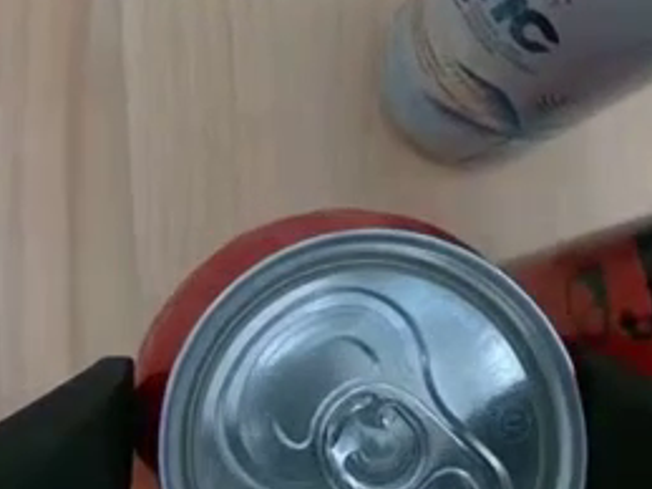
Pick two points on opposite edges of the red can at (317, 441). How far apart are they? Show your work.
Physical size ≈ 5.5 cm
Edge pixels: (145, 437), (583, 449)
Size in pixels = √((583 - 145)² + (449 - 437)²) = 438 px
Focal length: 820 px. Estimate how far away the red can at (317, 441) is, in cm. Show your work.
Depth = focal length · physical size / size in pixels = 820 · 5.5 / 438 = 10.3 cm
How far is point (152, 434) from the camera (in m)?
0.100
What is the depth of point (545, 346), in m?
0.104
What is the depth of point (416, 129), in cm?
22.9
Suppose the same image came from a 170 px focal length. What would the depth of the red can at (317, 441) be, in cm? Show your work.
Depth = focal length · physical size / size in pixels = 170 · 5.5 / 438 = 2.1 cm
